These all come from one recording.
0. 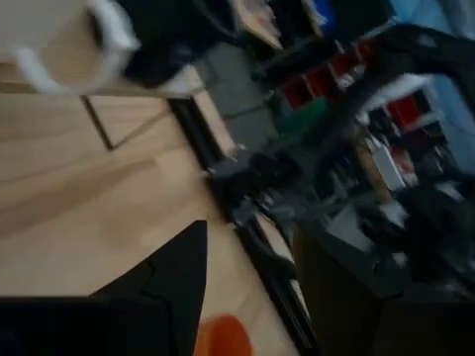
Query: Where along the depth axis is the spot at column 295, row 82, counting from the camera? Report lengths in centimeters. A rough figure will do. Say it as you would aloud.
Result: Four hundred fourteen centimetres
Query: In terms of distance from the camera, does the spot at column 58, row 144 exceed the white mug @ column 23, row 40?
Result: Yes
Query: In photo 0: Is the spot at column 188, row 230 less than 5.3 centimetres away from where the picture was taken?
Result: No
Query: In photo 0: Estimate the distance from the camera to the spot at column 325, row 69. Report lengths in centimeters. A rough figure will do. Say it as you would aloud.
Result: Three hundred ninety-nine centimetres
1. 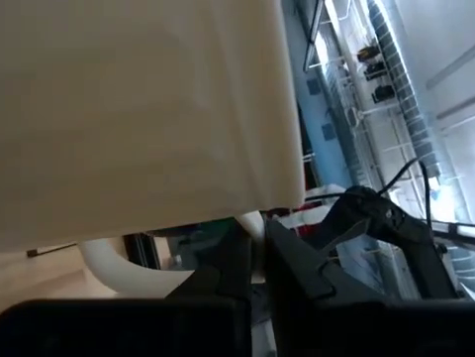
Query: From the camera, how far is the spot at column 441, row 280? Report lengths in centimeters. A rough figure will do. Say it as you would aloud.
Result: Forty-four centimetres
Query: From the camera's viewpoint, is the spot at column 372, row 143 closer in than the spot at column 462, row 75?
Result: No
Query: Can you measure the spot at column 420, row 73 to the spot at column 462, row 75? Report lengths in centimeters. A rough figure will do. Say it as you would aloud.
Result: Thirty-six centimetres
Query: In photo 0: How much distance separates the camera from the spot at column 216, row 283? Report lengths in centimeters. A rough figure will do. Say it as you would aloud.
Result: Fifty centimetres
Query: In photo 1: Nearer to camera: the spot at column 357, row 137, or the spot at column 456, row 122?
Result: The spot at column 456, row 122
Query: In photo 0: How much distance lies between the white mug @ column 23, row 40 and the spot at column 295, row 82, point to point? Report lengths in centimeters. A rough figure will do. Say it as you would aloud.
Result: Four hundred twenty-four centimetres
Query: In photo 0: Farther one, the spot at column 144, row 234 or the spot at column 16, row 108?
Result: The spot at column 144, row 234
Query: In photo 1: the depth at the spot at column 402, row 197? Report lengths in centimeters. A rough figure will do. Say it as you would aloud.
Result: Three hundred thirty-five centimetres
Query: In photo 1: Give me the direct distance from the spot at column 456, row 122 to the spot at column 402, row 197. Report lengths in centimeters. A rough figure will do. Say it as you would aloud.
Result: Eighty-seven centimetres
